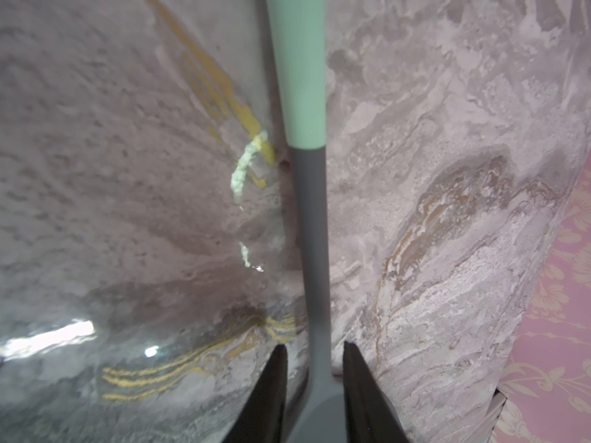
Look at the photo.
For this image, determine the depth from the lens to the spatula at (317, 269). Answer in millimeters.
99

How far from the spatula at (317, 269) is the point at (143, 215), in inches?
2.4

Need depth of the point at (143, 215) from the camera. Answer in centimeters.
7.3

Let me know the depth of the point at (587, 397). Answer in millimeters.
292

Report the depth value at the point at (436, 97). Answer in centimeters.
10.5

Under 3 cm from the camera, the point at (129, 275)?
No

